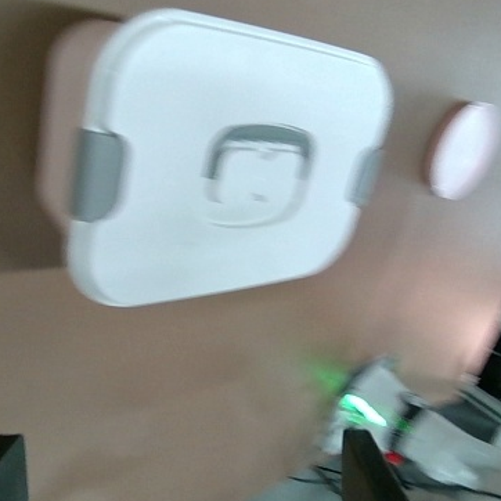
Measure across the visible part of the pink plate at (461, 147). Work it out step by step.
Actual size ~ 18.1 cm
Edge pixels: (445, 199), (477, 103)
Size in the image = sqrt((477 - 445)**2 + (199 - 103)**2) = 101 px
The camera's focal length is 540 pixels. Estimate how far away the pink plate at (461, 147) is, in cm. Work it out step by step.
Depth = focal length * actual size / size in the image = 540 * 18.1 / 101 = 96.8 cm
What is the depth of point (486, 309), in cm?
147.5
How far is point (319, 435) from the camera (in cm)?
114.2
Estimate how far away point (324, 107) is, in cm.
49.7
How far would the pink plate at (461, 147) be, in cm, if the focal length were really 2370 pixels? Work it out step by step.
Depth = focal length * actual size / size in the image = 2370 * 18.1 / 101 = 424.7 cm
